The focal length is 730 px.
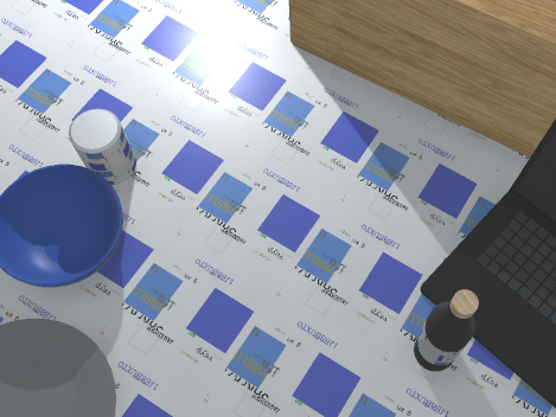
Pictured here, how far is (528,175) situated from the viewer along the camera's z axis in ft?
3.520

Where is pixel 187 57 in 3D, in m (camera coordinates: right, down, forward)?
(-0.151, -0.256, 1.260)

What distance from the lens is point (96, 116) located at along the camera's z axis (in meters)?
1.087

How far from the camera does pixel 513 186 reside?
110.7 centimetres

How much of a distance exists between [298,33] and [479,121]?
0.335m

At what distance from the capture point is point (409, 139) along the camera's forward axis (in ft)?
3.864

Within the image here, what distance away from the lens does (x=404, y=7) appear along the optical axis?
102.7 centimetres

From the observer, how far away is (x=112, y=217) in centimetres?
111.3

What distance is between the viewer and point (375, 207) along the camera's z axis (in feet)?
3.705

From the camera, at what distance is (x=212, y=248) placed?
3.650ft

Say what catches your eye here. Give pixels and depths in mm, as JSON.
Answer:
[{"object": "can", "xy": [103, 145], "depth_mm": 1067}, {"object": "bowl", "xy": [55, 225], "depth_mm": 1134}]

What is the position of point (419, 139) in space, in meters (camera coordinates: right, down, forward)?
(0.230, -0.113, 1.177)
